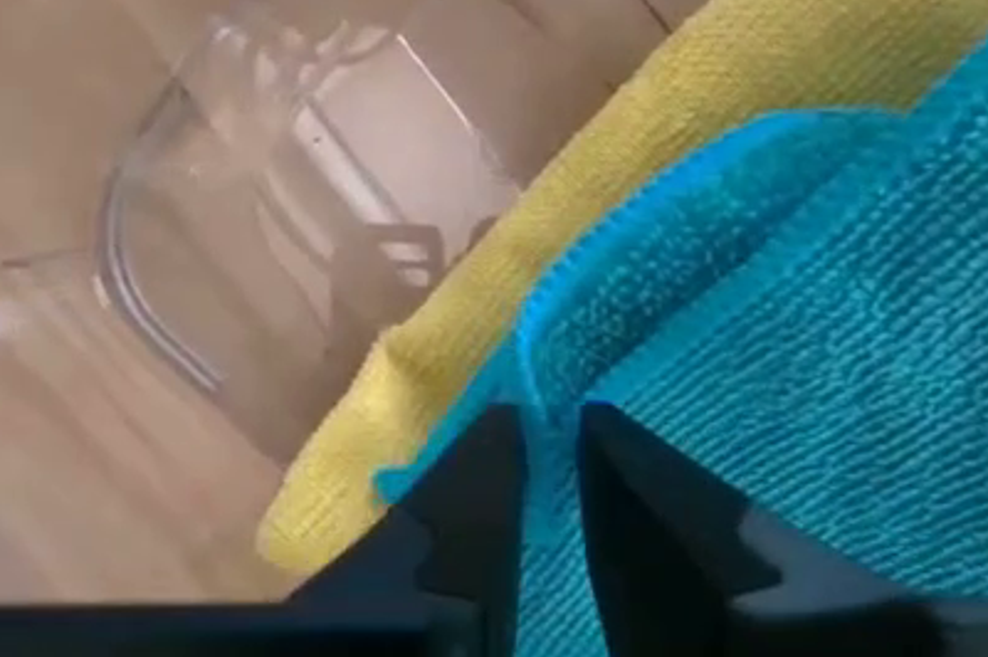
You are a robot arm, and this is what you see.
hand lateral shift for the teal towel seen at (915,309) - Right 4.5 centimeters.
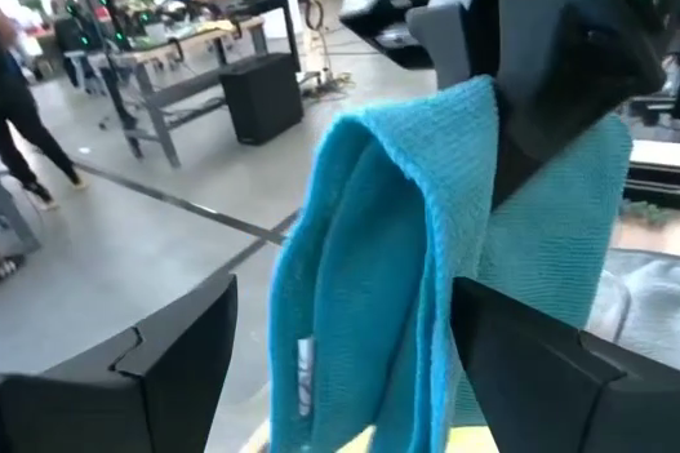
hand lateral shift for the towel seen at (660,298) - Right 28.5 centimeters.
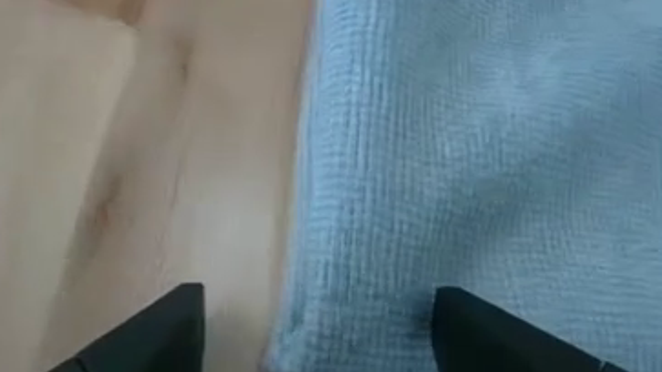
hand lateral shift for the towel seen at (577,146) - Right 6.0 centimeters.
